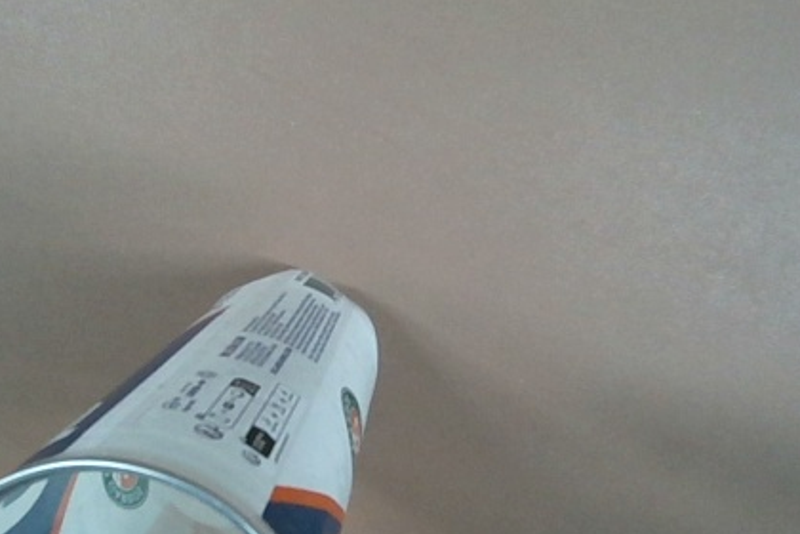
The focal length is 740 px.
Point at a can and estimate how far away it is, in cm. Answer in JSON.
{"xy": [176, 513], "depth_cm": 20.4}
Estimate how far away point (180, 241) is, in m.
0.337
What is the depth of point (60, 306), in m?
0.345
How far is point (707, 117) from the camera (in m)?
0.317
